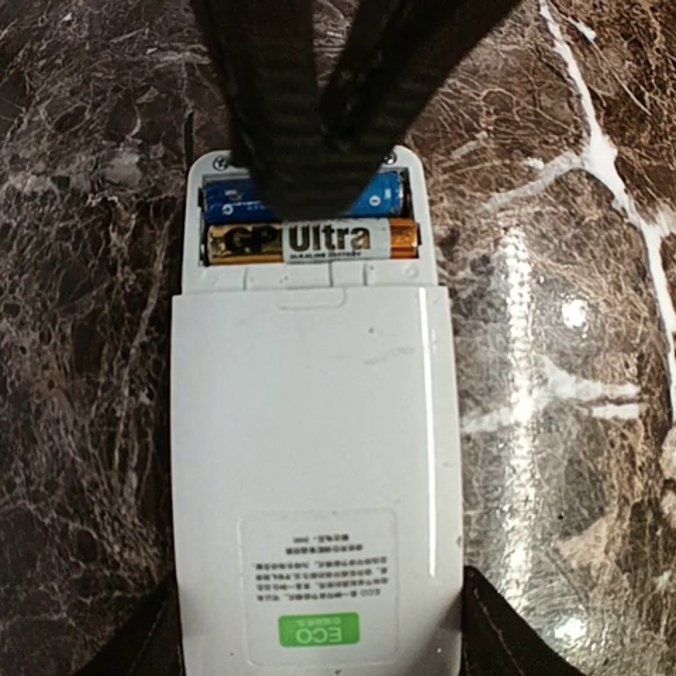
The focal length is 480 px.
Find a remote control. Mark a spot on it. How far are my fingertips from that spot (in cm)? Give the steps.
Where the fingertips would meet: at (323, 595), depth ≈ 9.2 cm
Remote control: at (318, 451), depth ≈ 8.5 cm
Ahead = object depth - fingertip depth = 8.5 - 9.2 = -0.7 cm
Right of the fingertips ≈ -0.1 cm
Down from the fingertips ≈ -3.4 cm
Total distance = sqrt(ahead^2 + right^2 + down^2) = sqrt((-0.7)^2 + (-0.1)^2 + (-3.4)^2) = 3.5 cm
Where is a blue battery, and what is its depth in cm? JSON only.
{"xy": [387, 190], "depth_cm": 9.8}
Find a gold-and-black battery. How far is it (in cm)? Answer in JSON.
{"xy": [310, 240], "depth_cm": 9.6}
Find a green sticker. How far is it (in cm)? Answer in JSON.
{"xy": [318, 630], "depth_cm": 7.8}
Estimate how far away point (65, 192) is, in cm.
11.5
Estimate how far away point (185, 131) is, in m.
0.117
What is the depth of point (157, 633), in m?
0.074
